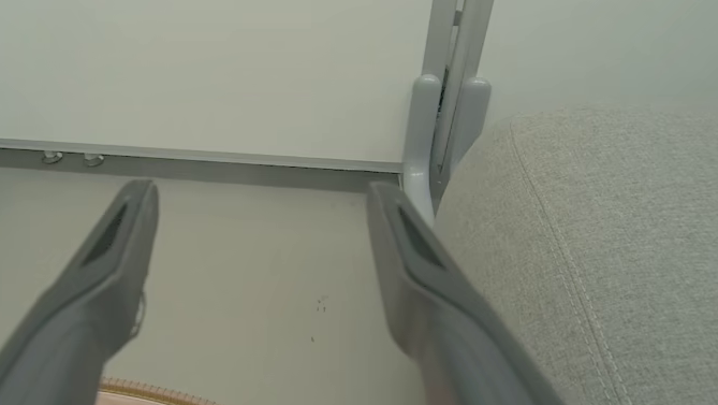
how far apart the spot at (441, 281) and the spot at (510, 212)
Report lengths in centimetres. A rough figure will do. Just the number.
37

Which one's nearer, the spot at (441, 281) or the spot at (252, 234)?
spot at (441, 281)

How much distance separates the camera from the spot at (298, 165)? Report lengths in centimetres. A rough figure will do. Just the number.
89

